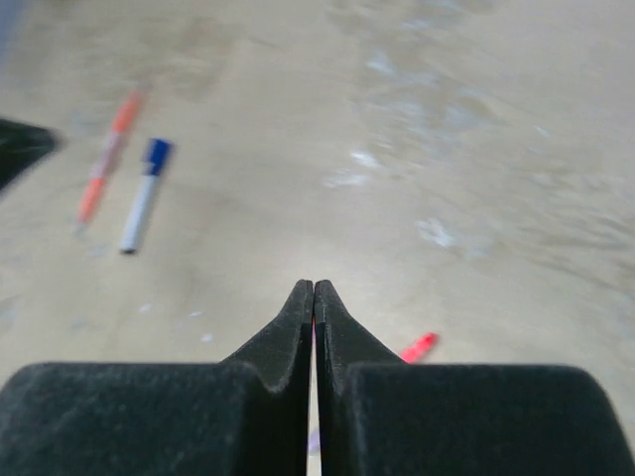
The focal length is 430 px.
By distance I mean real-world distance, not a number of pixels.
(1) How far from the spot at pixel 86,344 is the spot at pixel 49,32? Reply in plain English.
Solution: Roughly 39.8 cm in a straight line.
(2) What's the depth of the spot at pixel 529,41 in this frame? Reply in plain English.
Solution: About 26.3 cm.
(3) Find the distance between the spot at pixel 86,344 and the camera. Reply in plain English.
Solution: About 37.4 cm from the camera.
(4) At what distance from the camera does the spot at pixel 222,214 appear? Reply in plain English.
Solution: It's roughly 33.8 cm from the lens.
